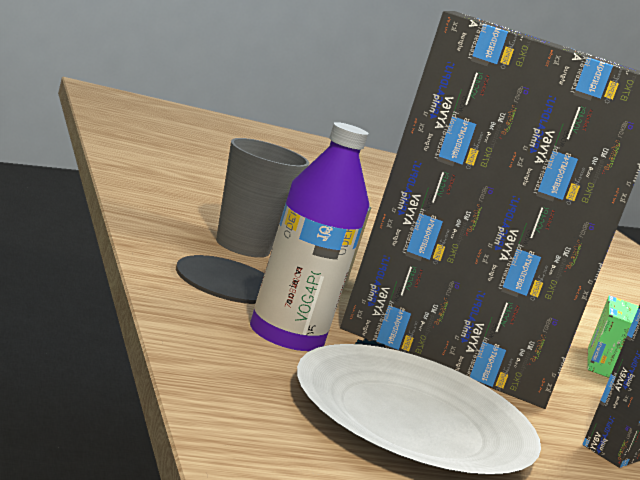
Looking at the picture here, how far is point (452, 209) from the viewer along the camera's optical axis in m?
0.942

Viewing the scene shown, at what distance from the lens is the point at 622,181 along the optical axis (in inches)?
35.33

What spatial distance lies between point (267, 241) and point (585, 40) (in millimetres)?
3646

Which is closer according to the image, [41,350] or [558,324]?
[558,324]

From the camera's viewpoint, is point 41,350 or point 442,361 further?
point 41,350

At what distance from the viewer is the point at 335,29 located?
372.9 cm

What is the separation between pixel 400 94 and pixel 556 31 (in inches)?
31.26

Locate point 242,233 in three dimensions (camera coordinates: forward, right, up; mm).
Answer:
(1103, -79, 7)

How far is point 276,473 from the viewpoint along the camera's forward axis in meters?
0.709

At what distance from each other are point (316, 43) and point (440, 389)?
9.571 feet

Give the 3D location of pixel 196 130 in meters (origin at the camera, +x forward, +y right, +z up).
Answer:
(1.591, -0.182, 0.161)

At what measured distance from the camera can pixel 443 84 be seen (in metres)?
0.923

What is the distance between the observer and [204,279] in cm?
100.0

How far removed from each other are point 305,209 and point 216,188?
455mm

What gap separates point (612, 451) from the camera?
0.885 metres

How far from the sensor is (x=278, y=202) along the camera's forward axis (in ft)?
3.593

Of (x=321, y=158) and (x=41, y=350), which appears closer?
(x=321, y=158)
